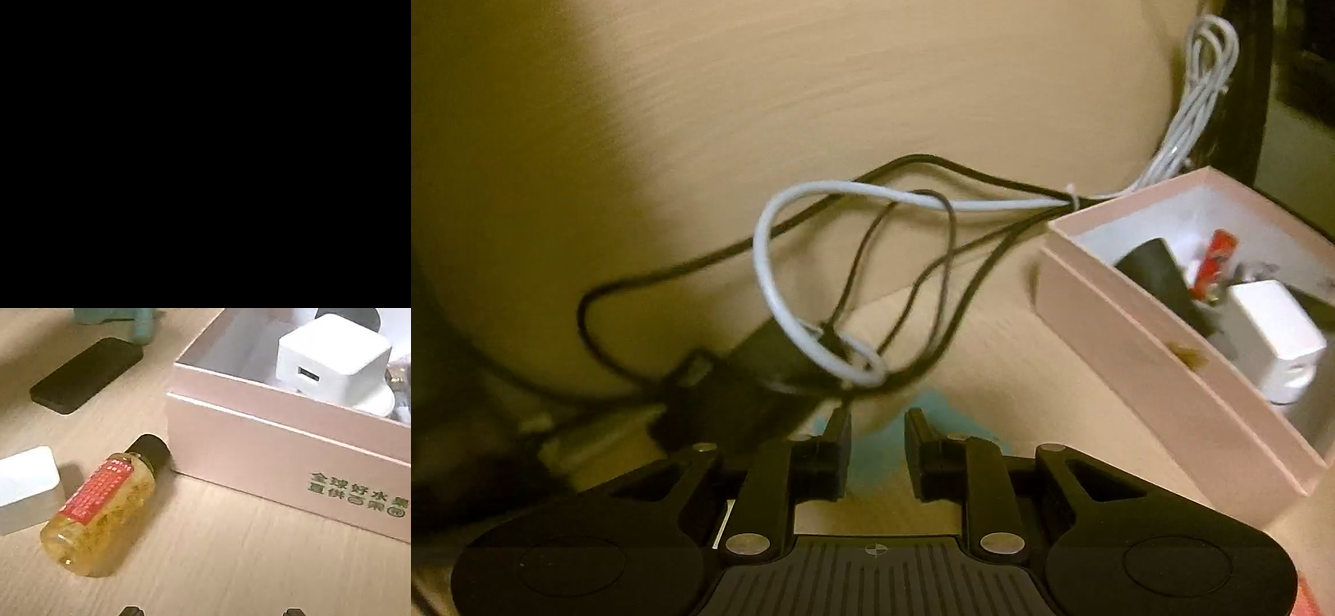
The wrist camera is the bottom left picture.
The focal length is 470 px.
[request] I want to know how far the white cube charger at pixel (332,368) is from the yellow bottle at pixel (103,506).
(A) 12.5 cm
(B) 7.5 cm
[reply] A
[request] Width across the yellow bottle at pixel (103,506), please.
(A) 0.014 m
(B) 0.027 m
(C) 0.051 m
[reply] B
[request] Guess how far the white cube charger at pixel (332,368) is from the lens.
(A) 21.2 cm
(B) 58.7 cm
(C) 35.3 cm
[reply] A
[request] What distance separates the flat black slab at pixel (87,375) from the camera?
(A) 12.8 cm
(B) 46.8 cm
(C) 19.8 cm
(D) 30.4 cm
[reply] D
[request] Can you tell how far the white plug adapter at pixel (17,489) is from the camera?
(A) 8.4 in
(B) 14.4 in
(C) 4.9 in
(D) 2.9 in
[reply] A
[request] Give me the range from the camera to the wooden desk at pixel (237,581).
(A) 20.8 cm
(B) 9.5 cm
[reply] A
